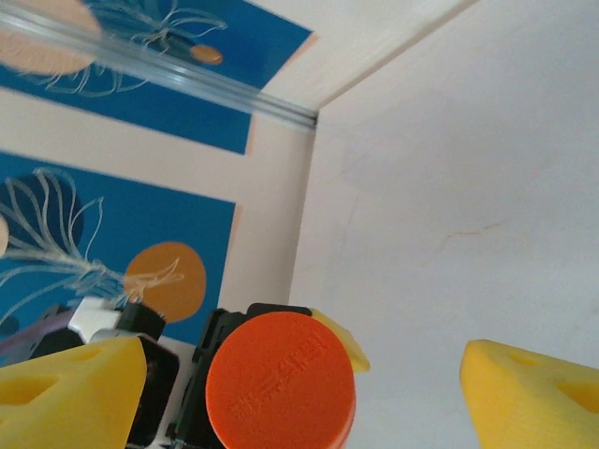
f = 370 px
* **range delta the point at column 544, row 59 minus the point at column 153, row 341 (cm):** 19
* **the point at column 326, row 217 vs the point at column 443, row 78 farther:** point at column 326, row 217
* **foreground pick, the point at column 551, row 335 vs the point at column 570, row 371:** point at column 570, row 371
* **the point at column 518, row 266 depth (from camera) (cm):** 33
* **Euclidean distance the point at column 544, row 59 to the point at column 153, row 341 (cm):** 41
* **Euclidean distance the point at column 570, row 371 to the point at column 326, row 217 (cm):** 62
